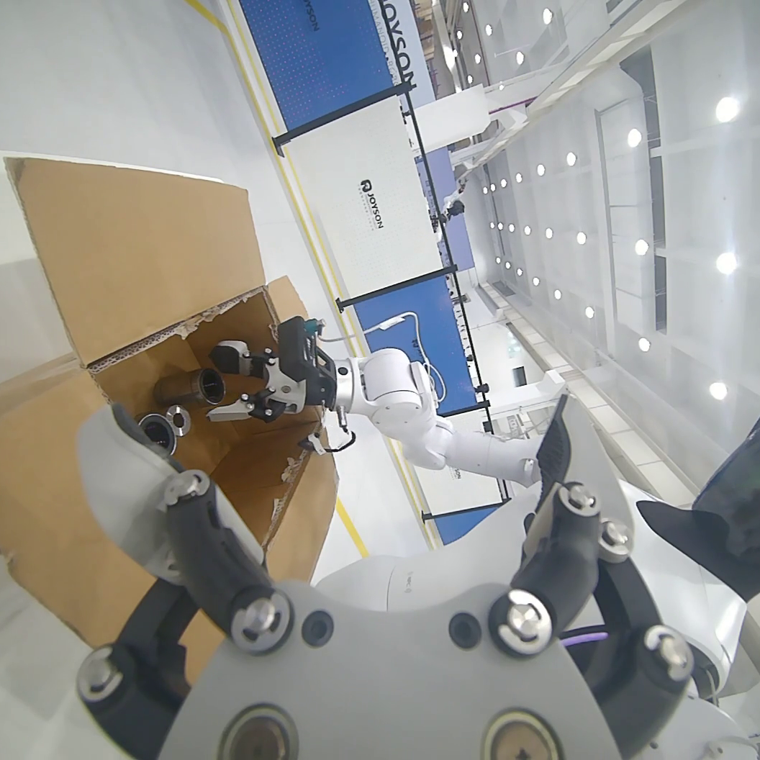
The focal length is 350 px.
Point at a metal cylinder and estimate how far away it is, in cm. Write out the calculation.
Position in the image: (201, 386)
Endpoints: (155, 387), (224, 387)
Span in pixels = 224 - 155 = 69 px
Actual span ≈ 8.4 cm
Depth = focal length · actual span / span in pixels = 350 · 8.4 / 69 = 42.6 cm
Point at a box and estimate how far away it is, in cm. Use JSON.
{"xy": [152, 265], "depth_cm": 25.8}
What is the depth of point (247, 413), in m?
0.42
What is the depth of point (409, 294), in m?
3.16
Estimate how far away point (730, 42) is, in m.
3.16
